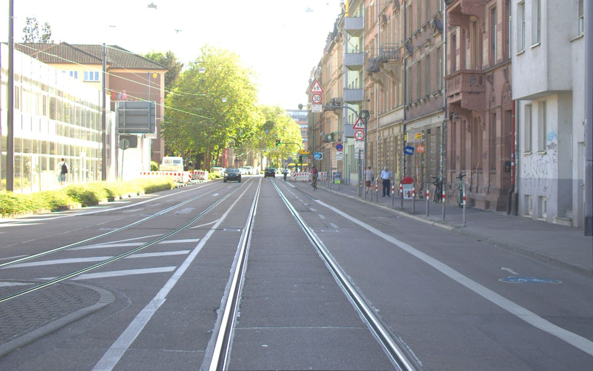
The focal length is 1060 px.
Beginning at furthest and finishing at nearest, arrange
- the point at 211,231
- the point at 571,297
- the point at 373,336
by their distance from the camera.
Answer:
the point at 211,231 → the point at 571,297 → the point at 373,336

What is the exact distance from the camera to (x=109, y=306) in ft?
36.6

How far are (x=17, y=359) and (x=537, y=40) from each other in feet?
75.2

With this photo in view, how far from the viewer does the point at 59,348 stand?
8564 mm

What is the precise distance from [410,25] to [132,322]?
171ft

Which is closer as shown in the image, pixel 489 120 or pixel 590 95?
pixel 590 95

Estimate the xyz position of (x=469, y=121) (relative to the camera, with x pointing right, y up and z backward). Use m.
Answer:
(6.95, 2.39, -42.07)

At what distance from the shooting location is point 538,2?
2870 cm

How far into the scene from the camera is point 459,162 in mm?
44454

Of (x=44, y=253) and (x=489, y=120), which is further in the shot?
(x=489, y=120)

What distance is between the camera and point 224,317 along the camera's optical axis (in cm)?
1057

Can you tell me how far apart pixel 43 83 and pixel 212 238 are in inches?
1426

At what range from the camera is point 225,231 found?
2357 cm

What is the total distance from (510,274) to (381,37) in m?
61.2

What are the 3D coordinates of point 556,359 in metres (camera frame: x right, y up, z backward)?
(2.10, -1.41, -8.47)

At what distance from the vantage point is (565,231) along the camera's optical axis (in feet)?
79.0

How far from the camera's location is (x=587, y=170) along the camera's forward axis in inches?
1031

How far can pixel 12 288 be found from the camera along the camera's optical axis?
12713 mm

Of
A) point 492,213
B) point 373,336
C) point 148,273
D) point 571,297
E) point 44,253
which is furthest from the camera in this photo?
point 492,213

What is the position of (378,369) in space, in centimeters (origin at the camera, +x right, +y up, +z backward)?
(63, -139, -790)

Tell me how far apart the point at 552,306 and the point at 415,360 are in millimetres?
4394

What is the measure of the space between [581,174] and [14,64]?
2980 cm

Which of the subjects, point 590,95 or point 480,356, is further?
point 590,95
